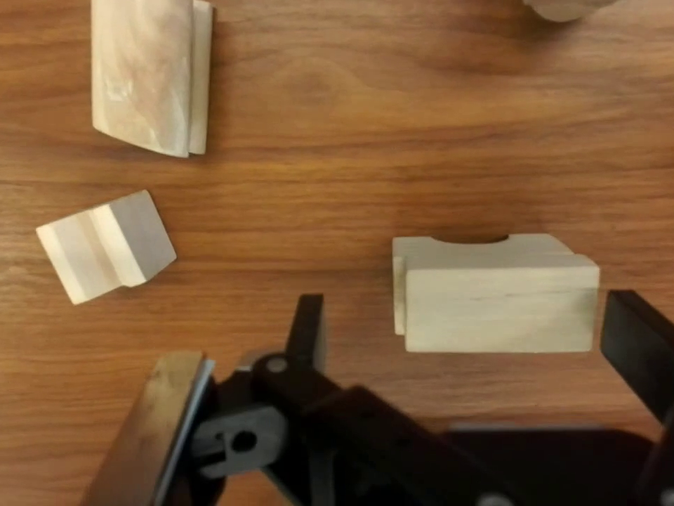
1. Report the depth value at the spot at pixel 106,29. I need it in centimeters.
17.4 centimeters
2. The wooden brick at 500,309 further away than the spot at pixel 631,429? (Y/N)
N
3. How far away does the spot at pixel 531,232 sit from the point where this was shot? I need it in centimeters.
20.2 centimeters
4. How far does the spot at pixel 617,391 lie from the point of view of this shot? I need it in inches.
8.5 inches
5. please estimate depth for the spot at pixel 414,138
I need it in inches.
7.8 inches
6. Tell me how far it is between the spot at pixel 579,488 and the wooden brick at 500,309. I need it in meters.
0.085 meters
